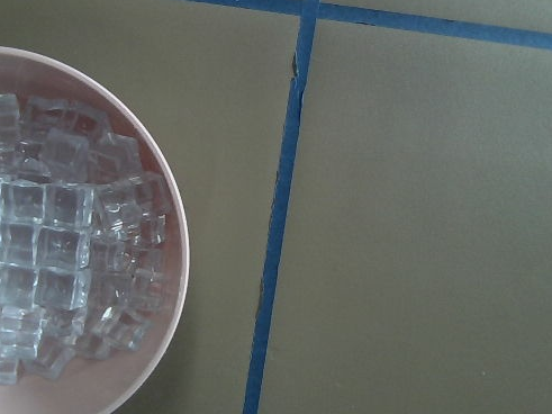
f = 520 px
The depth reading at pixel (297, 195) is 34.7 cm.
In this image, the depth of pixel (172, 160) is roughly 34.2 cm.
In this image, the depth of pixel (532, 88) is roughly 34.4 cm.
